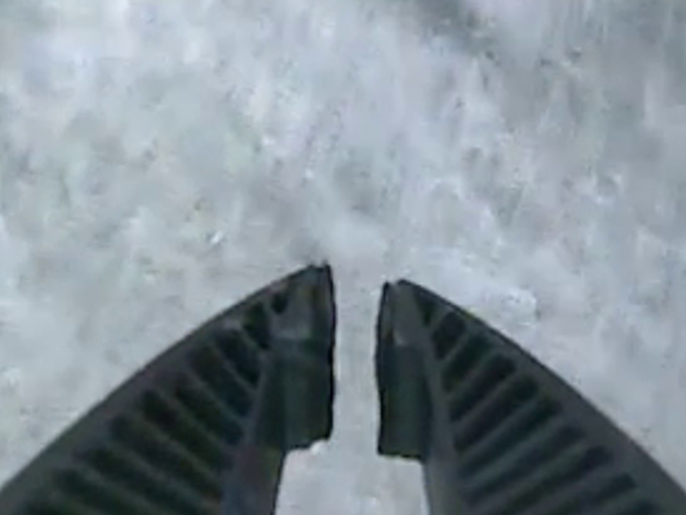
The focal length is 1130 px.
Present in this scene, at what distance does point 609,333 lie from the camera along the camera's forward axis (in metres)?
0.199

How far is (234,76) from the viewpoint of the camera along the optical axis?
0.624ft

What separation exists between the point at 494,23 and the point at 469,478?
0.101 m

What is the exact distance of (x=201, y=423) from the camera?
4.33 inches

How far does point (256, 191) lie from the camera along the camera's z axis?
0.644ft

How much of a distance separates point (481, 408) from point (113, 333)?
0.110m

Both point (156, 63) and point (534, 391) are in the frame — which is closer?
point (534, 391)

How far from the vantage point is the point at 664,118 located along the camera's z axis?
0.187 metres

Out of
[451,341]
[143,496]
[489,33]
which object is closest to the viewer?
[143,496]

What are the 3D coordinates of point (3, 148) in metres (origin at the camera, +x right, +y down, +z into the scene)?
(-0.058, -0.019, 0.198)

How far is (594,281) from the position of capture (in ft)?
0.644

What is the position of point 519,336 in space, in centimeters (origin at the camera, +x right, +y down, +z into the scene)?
(3.1, 1.4, 20.1)

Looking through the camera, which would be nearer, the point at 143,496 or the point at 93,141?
the point at 143,496

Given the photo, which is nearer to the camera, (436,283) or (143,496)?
(143,496)

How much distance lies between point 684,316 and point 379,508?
0.216ft

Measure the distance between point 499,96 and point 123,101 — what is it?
0.064 metres

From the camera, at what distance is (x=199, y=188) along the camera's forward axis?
0.197 m

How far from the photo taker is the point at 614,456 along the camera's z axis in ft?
0.335

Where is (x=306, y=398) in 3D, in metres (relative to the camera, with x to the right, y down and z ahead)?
(-0.004, 0.015, 0.121)

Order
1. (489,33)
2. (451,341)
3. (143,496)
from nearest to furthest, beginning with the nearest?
1. (143,496)
2. (451,341)
3. (489,33)

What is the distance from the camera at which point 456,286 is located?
0.652 ft

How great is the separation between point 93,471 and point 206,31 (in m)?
0.104

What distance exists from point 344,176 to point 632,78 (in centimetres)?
5.2
